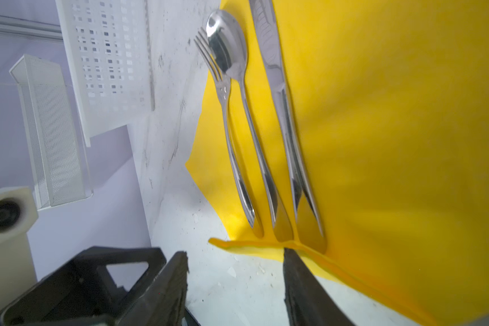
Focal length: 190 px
Input: Claim one: the spoon seen at (223, 30) sits left of the knife seen at (307, 215). Claim two: the spoon seen at (223, 30) sits right of the knife seen at (307, 215). Which claim is true, the second claim or the first claim?
Output: The first claim
Input: Right or left: which direction should I push the yellow napkin seen at (396, 55) to widen its gap from the photo's centre line?
Output: Right
Input: If I put my fingers on the left side of the spoon seen at (223, 30), from the camera's view, are they between the spoon seen at (223, 30) and the knife seen at (307, 215)?
Output: No
